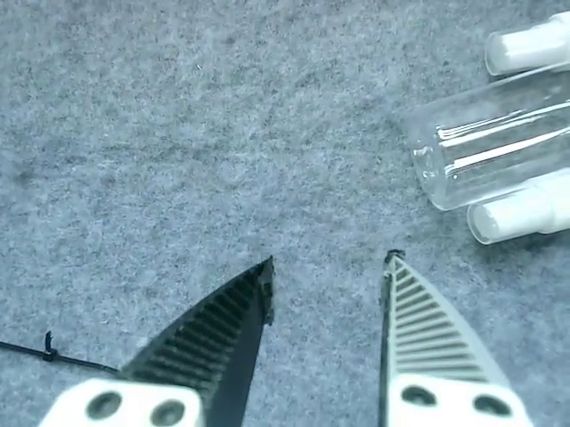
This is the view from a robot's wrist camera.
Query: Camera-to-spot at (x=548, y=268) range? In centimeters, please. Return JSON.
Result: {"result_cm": 17.0}
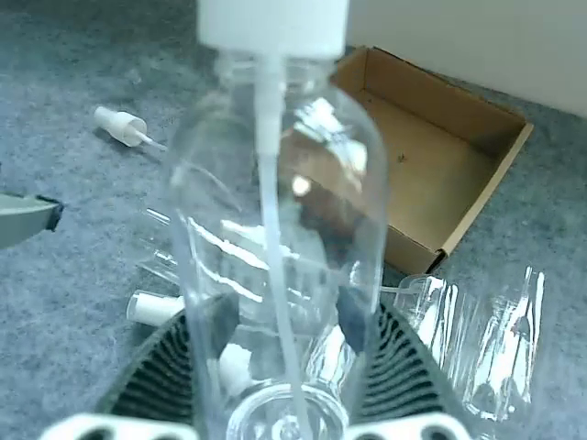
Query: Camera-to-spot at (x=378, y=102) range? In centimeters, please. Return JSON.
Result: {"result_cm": 38.8}
